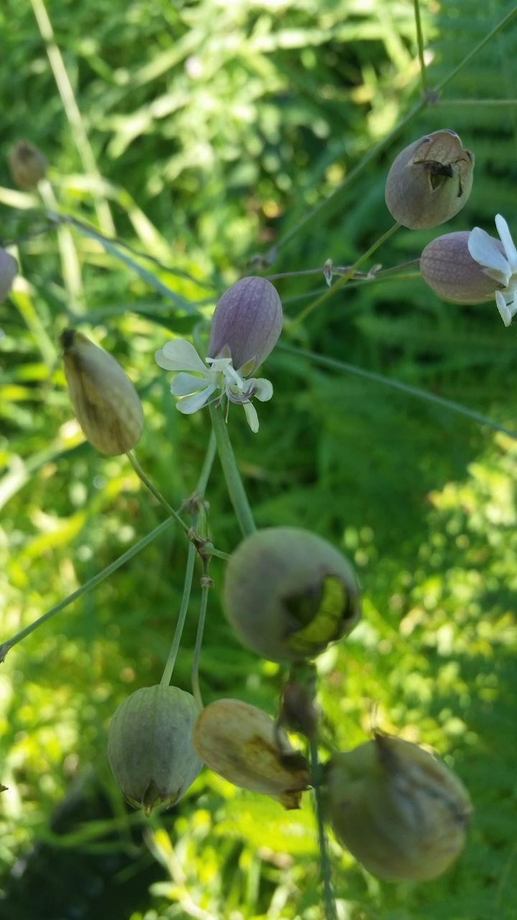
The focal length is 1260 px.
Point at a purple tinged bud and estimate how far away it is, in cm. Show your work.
Location: (289, 594)
Endpoints: (232, 555), (347, 632)
Apparent span = sqrt((347 - 232)^2 + (632 - 555)^2) = 138 px
True span: about 1.3 cm
Depth = focal length * true span / apparent span = 1260 * 1.3 / 138 = 11.9 cm
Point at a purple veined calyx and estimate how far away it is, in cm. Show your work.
Location: (229, 352)
Endpoints: (187, 413), (271, 284)
Apparent span = sqrt((271 - 187)^2 + (413 - 284)^2) = 154 px
True span: about 1.8 cm
Depth = focal length * true span / apparent span = 1260 * 1.8 / 154 = 14.7 cm
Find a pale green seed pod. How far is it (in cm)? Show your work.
Location: (396, 808)
Endpoints: (334, 755), (454, 857)
Apparent span = sqrt((454 - 334)^2 + (857 - 755)^2) = 157 px
True span: about 1.4 cm
Depth = focal length * true span / apparent span = 1260 * 1.4 / 157 = 11.2 cm
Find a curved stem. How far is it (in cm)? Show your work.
Location: (180, 617)
Endpoints: (166, 686), (193, 545)
Apparent span = sqrt((193 - 166)^2 + (686 - 545)^2) = 144 px
True span: about 1.7 cm
Depth = focal length * true span / apparent span = 1260 * 1.7 / 144 = 14.9 cm
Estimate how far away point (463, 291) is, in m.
0.159
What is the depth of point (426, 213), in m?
0.156
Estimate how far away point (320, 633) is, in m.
0.113
